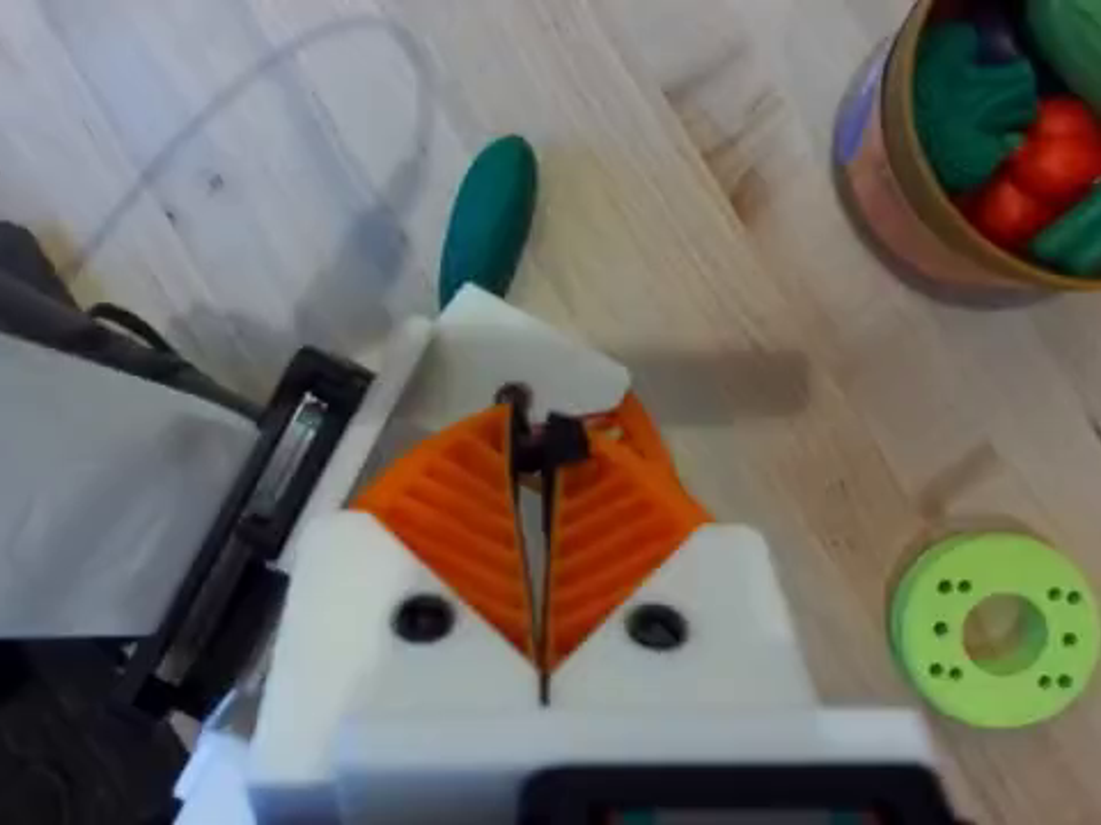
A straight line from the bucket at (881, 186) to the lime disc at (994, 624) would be 21.4 cm long.
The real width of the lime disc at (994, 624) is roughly 9.1 cm.
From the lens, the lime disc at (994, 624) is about 39.2 cm away.
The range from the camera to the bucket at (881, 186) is 33.1 cm.
